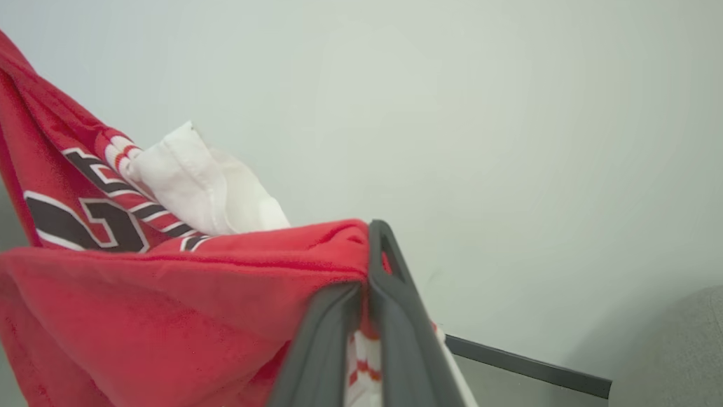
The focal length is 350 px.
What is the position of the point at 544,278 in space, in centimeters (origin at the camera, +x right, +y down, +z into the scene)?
(28.3, 11.6, 53.1)

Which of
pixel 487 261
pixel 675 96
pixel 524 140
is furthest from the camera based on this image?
pixel 487 261

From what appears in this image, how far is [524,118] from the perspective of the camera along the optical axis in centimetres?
44.7

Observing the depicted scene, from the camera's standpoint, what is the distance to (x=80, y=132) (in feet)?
0.507

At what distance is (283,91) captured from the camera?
0.605m

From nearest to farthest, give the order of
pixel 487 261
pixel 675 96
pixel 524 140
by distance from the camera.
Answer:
pixel 675 96 → pixel 524 140 → pixel 487 261

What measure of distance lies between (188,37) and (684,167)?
2.481 feet

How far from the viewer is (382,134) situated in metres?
0.553

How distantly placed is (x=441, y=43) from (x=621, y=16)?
19.0 centimetres

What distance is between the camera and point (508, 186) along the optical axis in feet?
1.621

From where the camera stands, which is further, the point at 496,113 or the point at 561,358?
the point at 561,358

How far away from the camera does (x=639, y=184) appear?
1.370ft

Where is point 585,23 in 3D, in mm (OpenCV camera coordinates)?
(240, -193, 375)

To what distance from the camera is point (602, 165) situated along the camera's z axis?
42.7cm

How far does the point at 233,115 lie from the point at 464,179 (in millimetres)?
464

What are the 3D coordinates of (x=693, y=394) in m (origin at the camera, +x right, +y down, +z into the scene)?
(0.347, 0.198, 0.341)

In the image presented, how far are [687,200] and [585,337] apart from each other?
0.262m

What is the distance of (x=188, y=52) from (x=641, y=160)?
717 mm

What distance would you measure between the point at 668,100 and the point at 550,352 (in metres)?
0.427

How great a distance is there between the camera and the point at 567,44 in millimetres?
391

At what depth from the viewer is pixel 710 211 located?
0.392 metres

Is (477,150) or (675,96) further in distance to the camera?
(477,150)

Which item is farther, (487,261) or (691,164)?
(487,261)
